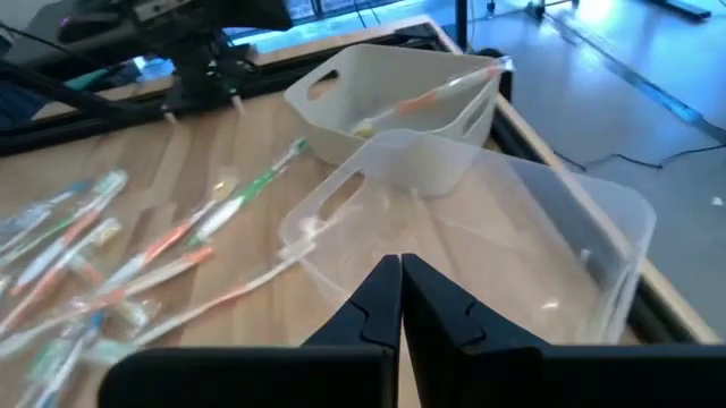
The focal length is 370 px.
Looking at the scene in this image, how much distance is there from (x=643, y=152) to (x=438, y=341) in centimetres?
188.3

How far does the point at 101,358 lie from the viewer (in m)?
0.284

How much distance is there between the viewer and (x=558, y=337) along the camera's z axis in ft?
0.786

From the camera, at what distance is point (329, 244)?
0.298 m

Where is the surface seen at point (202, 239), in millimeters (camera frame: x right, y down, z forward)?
(-167, 37, 364)

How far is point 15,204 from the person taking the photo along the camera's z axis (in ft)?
1.558

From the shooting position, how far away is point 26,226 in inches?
16.61

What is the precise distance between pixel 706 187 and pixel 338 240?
5.425ft

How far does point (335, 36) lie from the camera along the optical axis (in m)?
0.698

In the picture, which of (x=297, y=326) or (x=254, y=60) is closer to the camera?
(x=297, y=326)

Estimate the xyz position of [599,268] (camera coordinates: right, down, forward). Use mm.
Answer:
(161, 46, 256)

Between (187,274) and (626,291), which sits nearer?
(626,291)

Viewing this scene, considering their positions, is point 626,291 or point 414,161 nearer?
point 626,291

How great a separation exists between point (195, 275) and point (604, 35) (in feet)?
9.370

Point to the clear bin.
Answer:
(488, 227)

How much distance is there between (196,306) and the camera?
0.310m

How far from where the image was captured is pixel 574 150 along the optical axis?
1627 mm

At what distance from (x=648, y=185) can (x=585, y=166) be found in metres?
0.231
